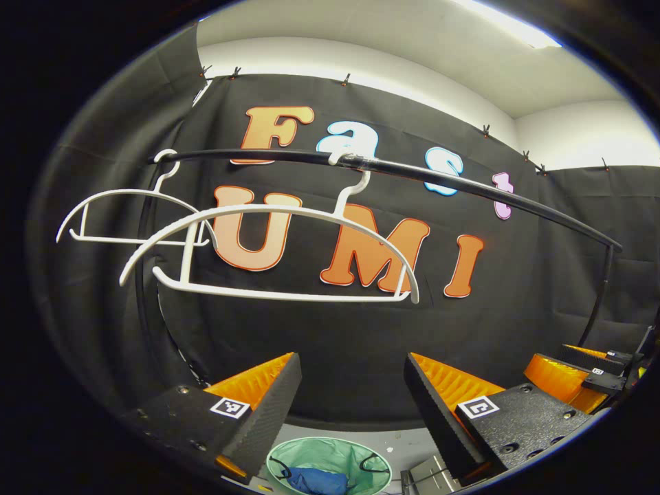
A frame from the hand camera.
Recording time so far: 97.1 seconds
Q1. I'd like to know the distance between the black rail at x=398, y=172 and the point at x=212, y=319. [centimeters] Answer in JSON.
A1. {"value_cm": 90}

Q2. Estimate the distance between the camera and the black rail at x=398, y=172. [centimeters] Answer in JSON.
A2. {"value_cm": 23}

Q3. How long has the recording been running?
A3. It has been running for 97.1 seconds.

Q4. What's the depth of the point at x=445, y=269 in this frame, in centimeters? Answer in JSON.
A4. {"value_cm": 78}

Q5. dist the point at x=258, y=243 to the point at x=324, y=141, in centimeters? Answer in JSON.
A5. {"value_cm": 47}

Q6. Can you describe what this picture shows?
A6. A fisheye view shows white clothes hangers on a black rail in front of a dark curtain with colourful letters on it, with black and orange gripper fingers and a green basket holding something blue at the bottom.

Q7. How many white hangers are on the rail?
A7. There are two white hangers on the rail.

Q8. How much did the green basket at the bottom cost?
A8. The photo doesn't show a price, so I can't tell what it cost.

